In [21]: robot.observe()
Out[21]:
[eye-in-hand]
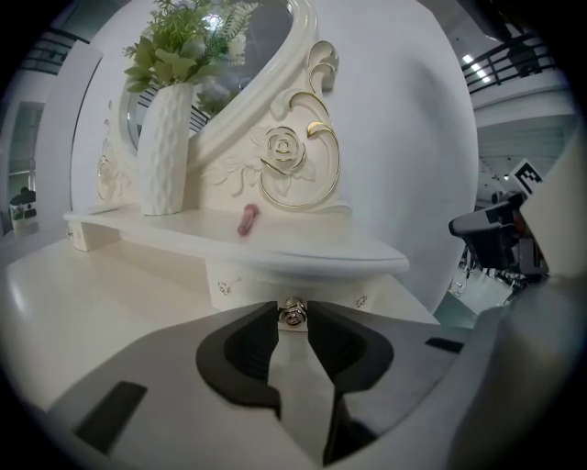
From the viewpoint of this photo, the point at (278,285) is 0.110 m away.
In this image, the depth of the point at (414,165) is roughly 0.221 m.
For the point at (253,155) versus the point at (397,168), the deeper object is the point at (397,168).
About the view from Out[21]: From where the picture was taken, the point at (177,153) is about 0.133 m away.
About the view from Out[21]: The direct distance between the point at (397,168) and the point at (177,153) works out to 0.376 m.
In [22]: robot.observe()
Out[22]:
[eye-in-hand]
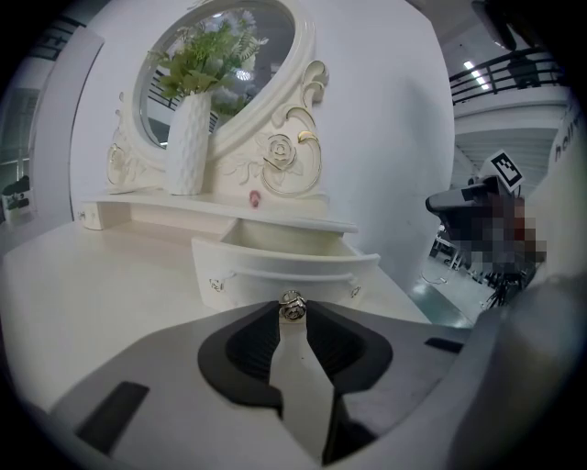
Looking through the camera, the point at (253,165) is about 0.258 m away.
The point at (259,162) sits 0.255 m from the camera.
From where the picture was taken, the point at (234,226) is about 0.154 m away.
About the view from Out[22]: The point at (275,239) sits 0.180 m from the camera.
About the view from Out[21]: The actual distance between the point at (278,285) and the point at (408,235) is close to 0.320 m.
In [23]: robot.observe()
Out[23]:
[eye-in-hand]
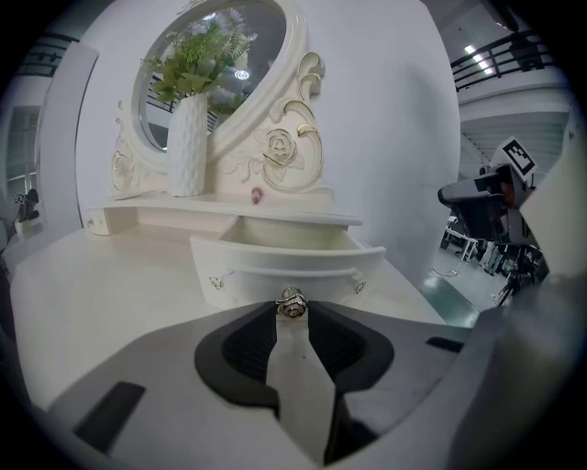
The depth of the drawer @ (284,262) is 0.101 m.
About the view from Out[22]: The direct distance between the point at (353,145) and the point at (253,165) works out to 0.241 m.
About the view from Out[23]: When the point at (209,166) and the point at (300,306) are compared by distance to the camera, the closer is the point at (300,306).
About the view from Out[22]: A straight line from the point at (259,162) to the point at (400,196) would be 0.380 m long.
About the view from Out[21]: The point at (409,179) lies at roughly 0.230 m from the camera.
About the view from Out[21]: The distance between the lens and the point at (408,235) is 0.262 m.
